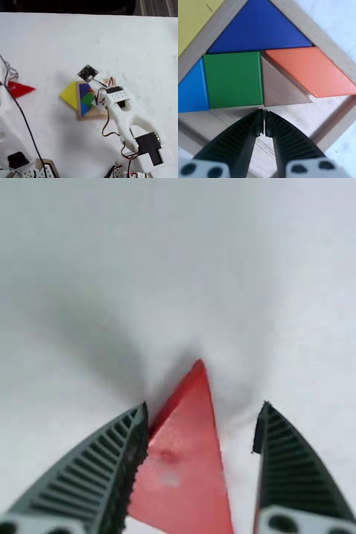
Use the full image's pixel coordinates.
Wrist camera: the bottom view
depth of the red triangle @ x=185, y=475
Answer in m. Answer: 0.135 m
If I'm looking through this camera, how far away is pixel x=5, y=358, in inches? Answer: 4.7 in
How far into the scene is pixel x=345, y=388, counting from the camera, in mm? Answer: 137 mm
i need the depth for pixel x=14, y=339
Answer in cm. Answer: 11.9 cm
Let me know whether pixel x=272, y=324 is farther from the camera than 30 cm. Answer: nope
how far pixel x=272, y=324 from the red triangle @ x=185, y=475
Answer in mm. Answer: 68 mm
